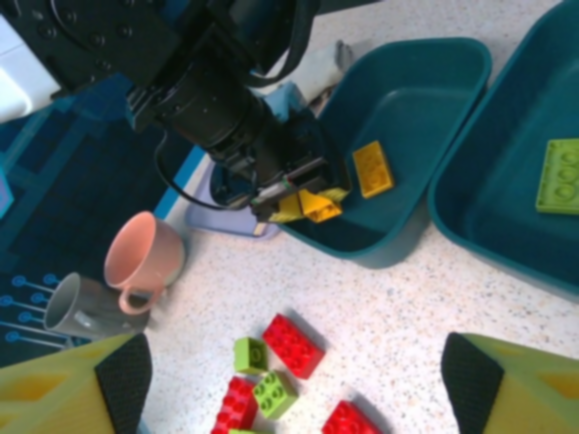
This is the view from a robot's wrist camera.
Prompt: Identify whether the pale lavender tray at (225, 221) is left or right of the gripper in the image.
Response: Left

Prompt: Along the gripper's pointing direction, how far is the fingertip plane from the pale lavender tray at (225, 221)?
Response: 40.4 centimetres

